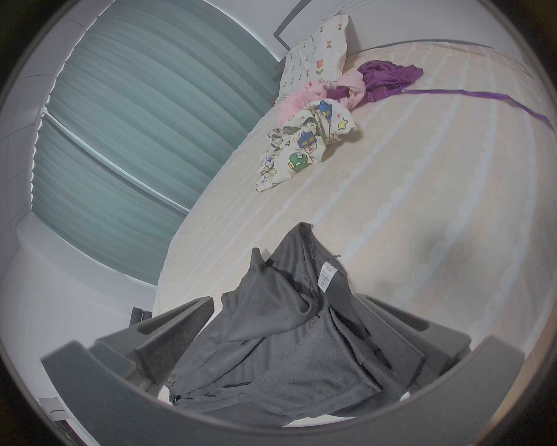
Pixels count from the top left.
### Can you tell how far the point at <298, 305> is from the camera?
0.155 m

### the camera and the point at <255, 201> less than 0.2 m apart?
no

### What's the distance between the point at <285, 251> and the point at <379, 175>?
0.177 m

